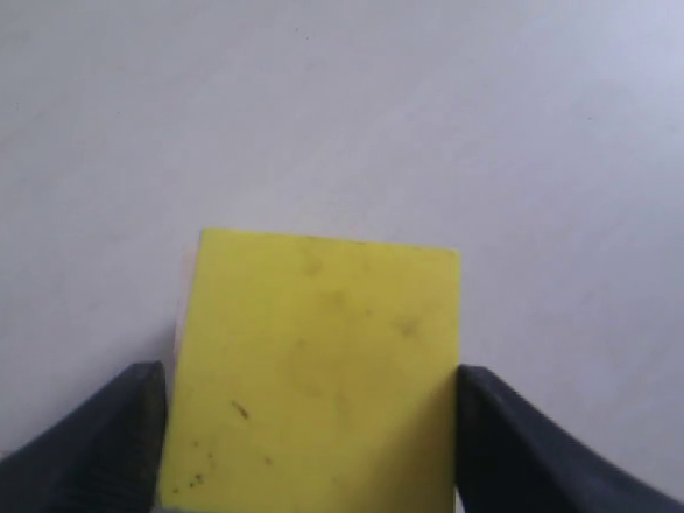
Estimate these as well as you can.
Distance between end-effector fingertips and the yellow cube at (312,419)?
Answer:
0.6 cm.
